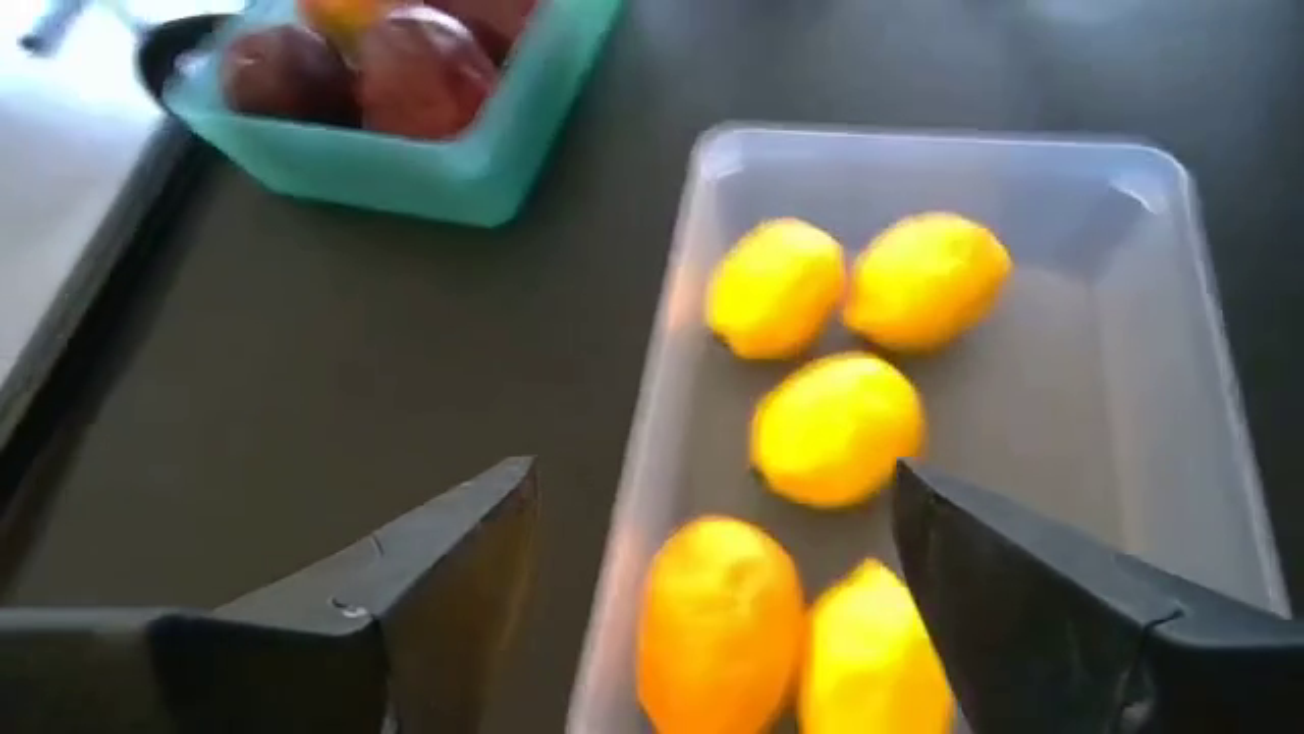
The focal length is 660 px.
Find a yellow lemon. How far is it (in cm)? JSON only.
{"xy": [777, 286], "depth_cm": 26.6}
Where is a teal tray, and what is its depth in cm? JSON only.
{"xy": [459, 180], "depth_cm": 32.0}
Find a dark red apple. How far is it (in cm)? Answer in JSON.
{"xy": [428, 74], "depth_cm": 33.4}
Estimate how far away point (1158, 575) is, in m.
0.07
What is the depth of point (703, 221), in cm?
28.4
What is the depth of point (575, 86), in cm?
39.6
